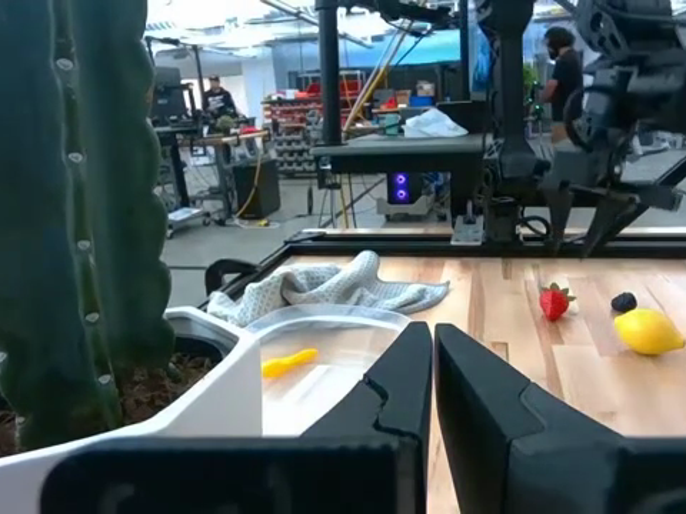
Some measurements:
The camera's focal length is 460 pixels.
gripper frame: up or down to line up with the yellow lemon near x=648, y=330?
Go down.
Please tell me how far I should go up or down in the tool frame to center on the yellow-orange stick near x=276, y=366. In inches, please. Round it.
Go 8 in down.
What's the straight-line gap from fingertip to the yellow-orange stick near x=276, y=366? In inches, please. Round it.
Something like 16 in.
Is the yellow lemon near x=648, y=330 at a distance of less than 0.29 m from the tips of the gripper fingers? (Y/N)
N
